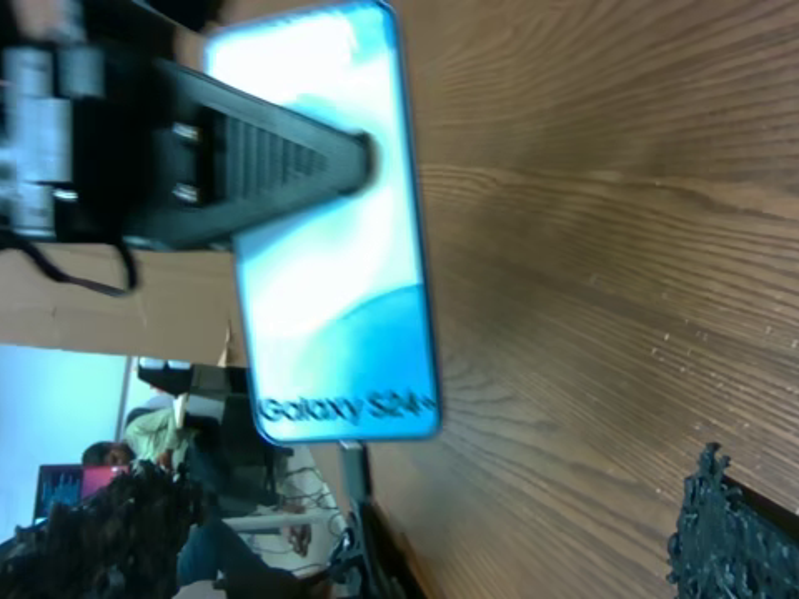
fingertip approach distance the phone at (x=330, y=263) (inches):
4
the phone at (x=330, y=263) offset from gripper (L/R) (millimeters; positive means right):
-40
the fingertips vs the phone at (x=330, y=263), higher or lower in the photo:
lower
